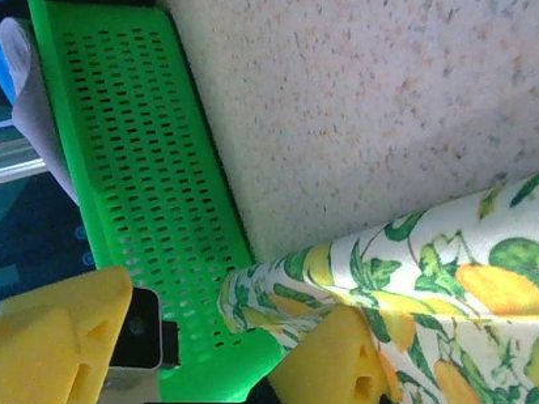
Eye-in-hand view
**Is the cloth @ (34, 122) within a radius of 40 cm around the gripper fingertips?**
Yes

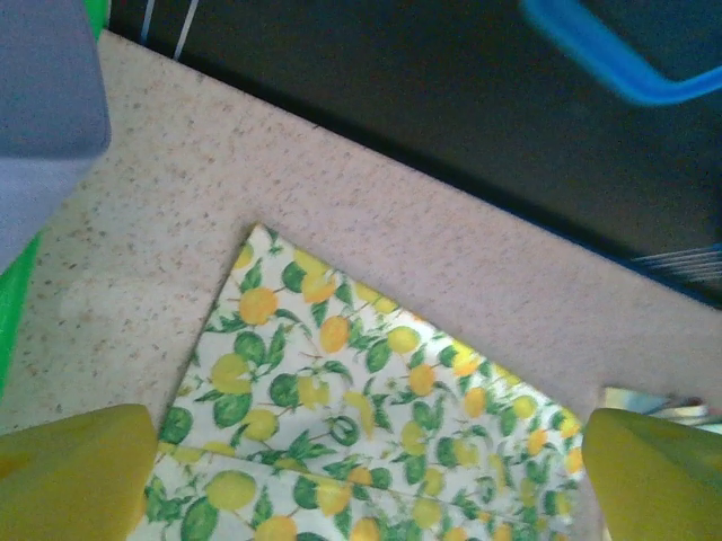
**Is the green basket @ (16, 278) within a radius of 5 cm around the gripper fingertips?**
No

